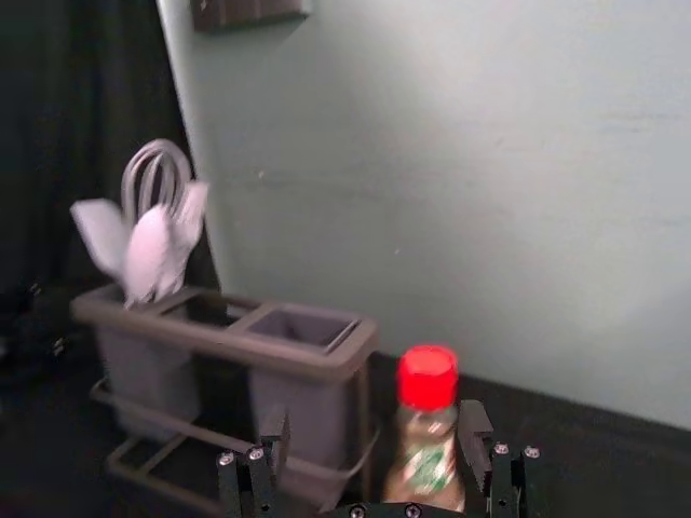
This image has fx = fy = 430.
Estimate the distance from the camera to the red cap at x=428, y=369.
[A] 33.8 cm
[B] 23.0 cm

B

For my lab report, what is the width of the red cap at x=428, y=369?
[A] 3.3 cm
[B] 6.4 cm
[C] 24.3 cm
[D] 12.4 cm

A

